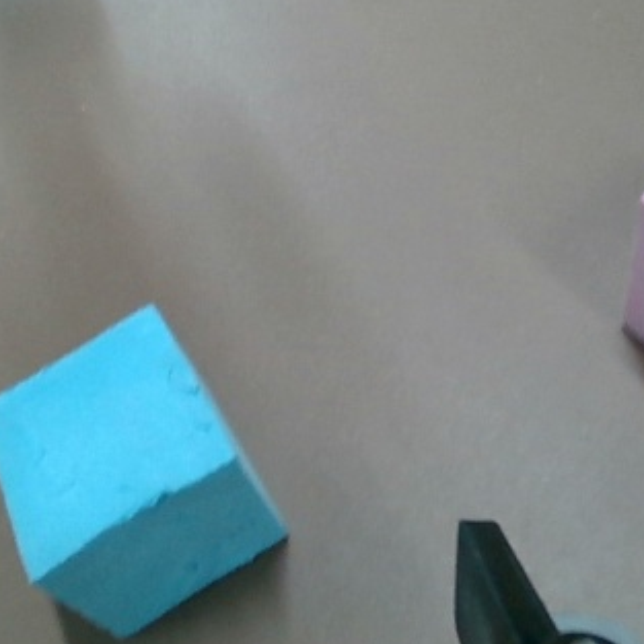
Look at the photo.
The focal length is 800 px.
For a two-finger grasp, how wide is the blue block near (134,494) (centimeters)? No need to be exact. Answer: About 6 cm, judging by the image.
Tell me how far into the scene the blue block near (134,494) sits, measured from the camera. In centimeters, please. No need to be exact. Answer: It's roughly 21 cm from the lens.
